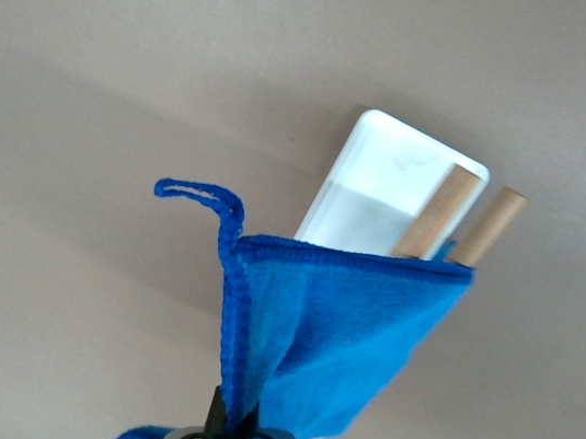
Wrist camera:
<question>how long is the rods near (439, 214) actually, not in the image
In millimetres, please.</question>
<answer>Roughly 49 mm.</answer>
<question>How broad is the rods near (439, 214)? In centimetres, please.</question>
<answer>I'd say 1.3 cm.</answer>
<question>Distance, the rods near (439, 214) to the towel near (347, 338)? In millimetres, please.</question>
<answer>Best guess: 74 mm.</answer>
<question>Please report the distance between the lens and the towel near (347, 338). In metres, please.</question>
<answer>Roughly 0.205 m from the viewpoint.</answer>
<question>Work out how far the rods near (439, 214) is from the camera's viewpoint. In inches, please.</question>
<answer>7.9 in from the camera.</answer>
